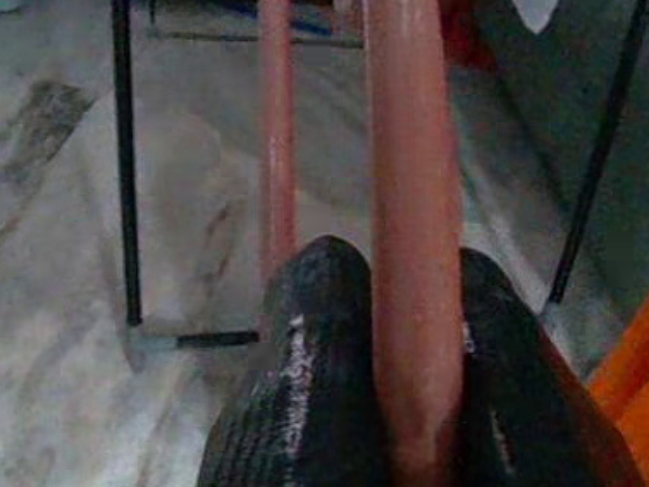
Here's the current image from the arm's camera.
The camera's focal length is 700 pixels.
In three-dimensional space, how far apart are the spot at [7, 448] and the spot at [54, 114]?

52.1 centimetres

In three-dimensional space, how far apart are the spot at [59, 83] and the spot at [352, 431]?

114.7 centimetres

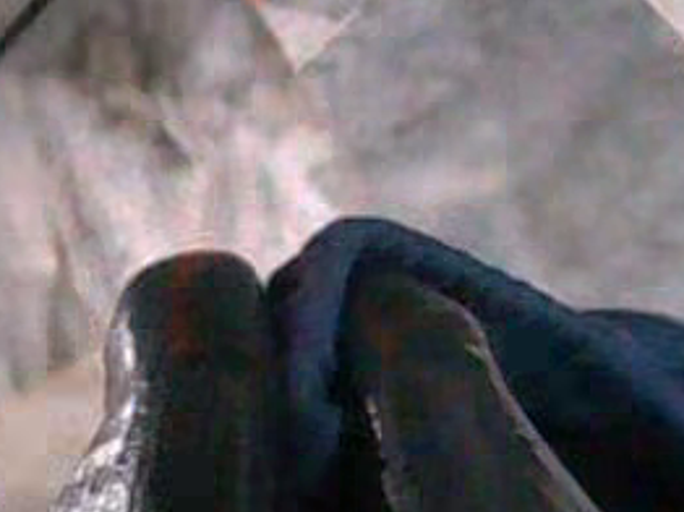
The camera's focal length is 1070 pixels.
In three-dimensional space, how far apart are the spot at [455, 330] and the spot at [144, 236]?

98.6 centimetres

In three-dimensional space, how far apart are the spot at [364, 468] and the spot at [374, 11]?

102.1 centimetres

